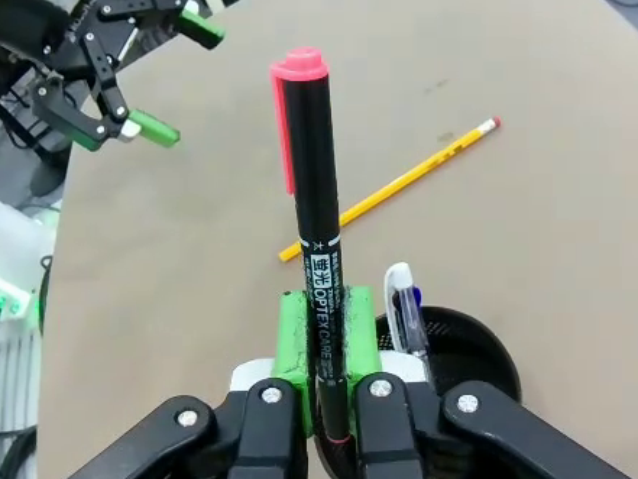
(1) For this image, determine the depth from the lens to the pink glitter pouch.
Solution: I'd need a view that shows the pink glitter pouch, and this one doesn't.
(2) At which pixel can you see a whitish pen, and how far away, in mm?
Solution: (405,306), 203mm
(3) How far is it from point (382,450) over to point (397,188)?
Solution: 292mm
